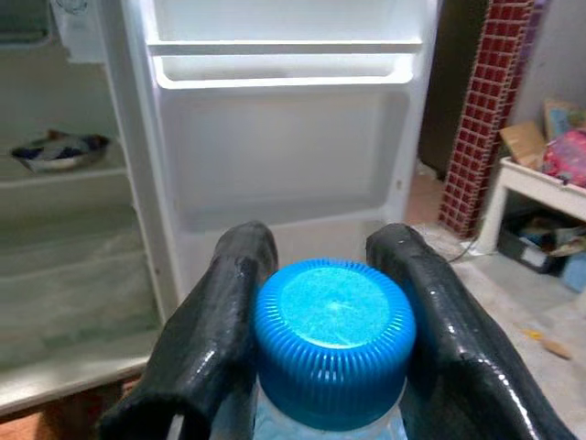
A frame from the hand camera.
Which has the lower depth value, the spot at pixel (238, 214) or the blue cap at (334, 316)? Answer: blue cap at (334, 316)
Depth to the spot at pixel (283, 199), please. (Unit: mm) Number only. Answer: 585
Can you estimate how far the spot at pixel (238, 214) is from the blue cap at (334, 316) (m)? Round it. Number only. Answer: 0.51
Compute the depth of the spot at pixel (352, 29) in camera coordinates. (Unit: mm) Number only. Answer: 500
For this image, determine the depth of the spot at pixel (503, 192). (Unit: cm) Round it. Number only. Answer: 145
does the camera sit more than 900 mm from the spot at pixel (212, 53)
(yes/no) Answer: no
